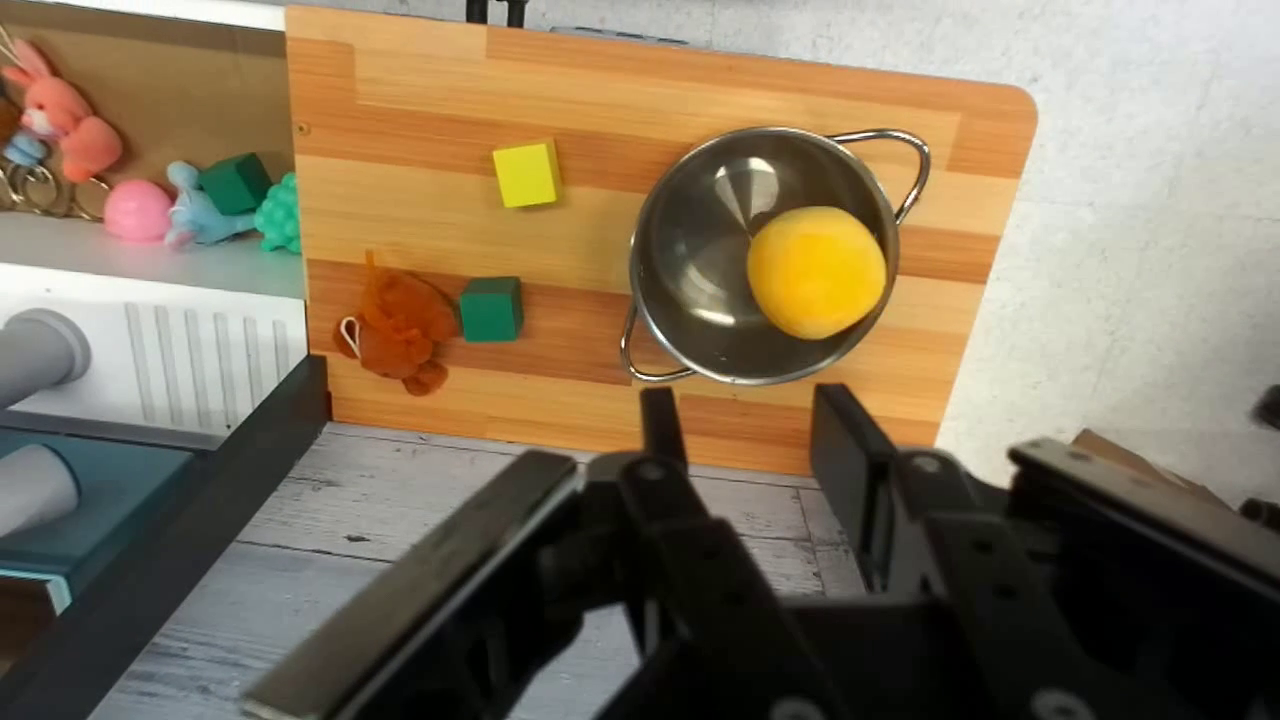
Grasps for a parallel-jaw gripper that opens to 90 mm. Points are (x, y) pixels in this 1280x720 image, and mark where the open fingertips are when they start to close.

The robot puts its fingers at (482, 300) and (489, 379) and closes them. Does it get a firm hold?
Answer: No

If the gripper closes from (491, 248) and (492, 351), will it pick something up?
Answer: Yes

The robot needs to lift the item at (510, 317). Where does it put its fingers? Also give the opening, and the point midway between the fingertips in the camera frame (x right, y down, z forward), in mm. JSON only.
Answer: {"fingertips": [[493, 250], [500, 351]], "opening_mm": 63, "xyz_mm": [-83, -34, 432]}

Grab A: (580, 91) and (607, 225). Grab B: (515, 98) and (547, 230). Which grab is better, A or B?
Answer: B

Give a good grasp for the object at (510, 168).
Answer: [[488, 174], [579, 160]]

